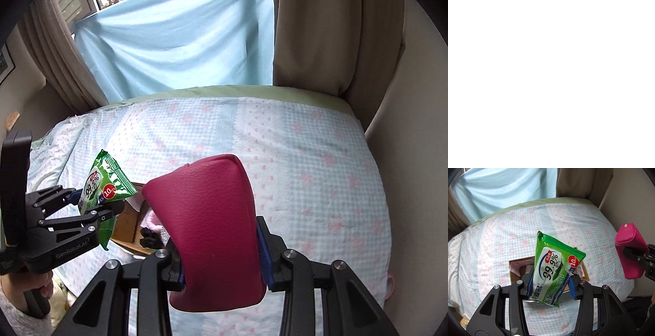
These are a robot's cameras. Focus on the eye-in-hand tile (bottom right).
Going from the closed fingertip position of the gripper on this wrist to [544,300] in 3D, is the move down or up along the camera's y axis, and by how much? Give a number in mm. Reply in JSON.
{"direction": "down", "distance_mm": 36}

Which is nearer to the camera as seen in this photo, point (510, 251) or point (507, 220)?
point (510, 251)

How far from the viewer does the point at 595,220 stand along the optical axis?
56.7 cm

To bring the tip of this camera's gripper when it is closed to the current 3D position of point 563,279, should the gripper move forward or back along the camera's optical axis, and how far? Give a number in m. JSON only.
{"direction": "back", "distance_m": 0.039}

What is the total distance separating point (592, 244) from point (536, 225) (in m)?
0.399

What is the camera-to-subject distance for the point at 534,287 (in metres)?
0.084

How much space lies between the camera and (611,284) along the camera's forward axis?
35.6cm

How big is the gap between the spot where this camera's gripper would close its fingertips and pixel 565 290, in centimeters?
20.5

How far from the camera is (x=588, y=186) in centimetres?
57.5

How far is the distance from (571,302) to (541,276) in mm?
365

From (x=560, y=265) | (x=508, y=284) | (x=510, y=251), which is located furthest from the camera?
(x=510, y=251)

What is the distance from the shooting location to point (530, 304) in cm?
31.3

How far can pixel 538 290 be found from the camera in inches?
3.34

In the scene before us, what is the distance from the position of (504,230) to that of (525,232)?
0.169m

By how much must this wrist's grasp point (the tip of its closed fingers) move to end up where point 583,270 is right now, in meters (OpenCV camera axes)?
(0.139, 0.069, 0.192)

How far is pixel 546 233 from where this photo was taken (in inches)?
19.41

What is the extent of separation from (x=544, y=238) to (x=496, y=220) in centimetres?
67.7

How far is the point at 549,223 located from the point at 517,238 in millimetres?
235

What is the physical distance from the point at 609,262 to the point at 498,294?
22.43 inches

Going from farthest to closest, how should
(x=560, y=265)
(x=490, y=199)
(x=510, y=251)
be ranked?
(x=490, y=199) → (x=510, y=251) → (x=560, y=265)

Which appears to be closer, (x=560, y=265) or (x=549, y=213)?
(x=560, y=265)

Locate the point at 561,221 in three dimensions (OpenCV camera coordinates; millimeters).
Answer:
(72, -185, 539)

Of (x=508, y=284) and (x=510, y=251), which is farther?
(x=510, y=251)

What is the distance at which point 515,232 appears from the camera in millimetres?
489

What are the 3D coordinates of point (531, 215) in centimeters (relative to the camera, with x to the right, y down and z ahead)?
(-15.5, -24.0, 55.5)

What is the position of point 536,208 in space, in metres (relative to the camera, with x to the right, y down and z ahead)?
(-0.127, -0.317, 0.589)

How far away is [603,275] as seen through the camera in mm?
387
